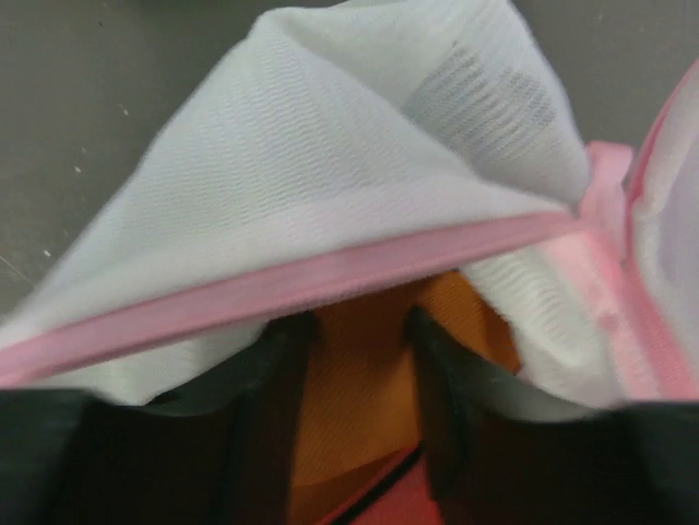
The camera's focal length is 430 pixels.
I'd like to know the distance between point (x=632, y=76) and point (x=178, y=430). Answer in metres. Roughly is fine.
0.22

From this vantage point, how far off is point (x=634, y=150) (metres)? Roughly is fine.
0.19

Point (x=308, y=354) vs point (x=178, y=430): is the first one farther from the camera?
yes

How long would a straight line from point (x=315, y=190) to point (x=634, y=150) be (metres)? Roughly is fine.
0.16

Point (x=537, y=404) is how far from point (x=308, y=354) (metres)? Roughly is fine.
0.08

How far is point (x=632, y=76) from me, looking through this camera (metres)? Roughly is fine.
0.18

Tell me the distance from the viewpoint to point (x=315, y=190). Answer in metres. Roughly is fine.
0.11

